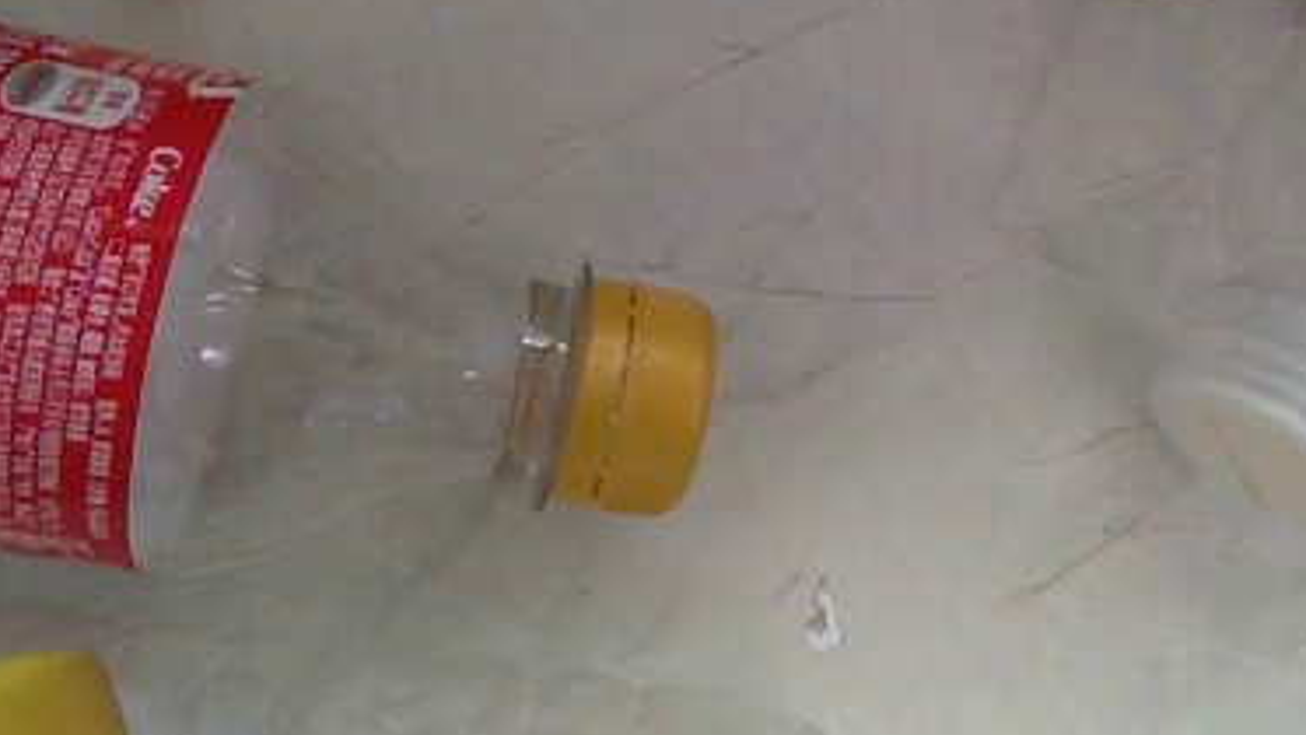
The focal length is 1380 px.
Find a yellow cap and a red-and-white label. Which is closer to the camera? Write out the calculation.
Yellow cap: pixel (649, 358), depth ≈ 17.0 cm
Red-and-white label: pixel (26, 187), depth ≈ 14.0 cm
Compare the depths: 14.0 < 17.0
Answer: red-and-white label
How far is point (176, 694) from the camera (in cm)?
14.9
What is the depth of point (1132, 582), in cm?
22.5
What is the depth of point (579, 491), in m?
0.172
